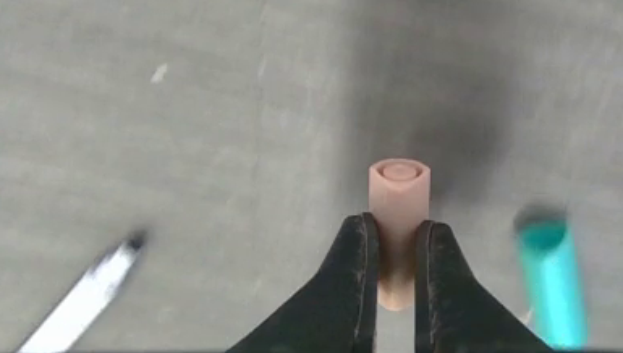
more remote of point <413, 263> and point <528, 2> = Point <528, 2>.
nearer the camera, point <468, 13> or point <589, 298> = Point <468, 13>.
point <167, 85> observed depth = 158 millimeters.
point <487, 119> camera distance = 148 millimeters.
